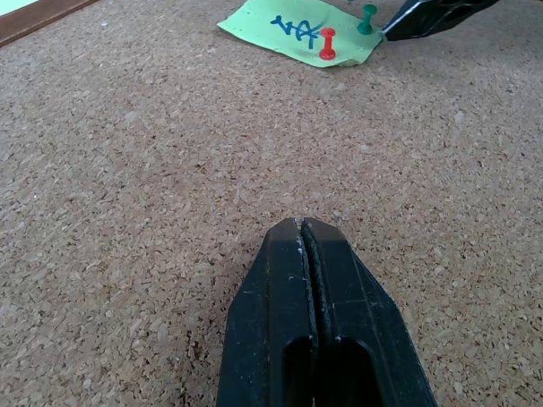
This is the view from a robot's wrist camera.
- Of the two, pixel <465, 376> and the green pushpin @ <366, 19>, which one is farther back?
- the green pushpin @ <366, 19>
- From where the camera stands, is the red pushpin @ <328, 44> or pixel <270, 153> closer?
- pixel <270, 153>
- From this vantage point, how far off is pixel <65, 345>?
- 8.6 cm
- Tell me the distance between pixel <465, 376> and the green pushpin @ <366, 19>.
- 16.1 cm
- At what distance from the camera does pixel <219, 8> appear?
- 18.7 cm
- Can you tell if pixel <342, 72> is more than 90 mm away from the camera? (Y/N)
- Y
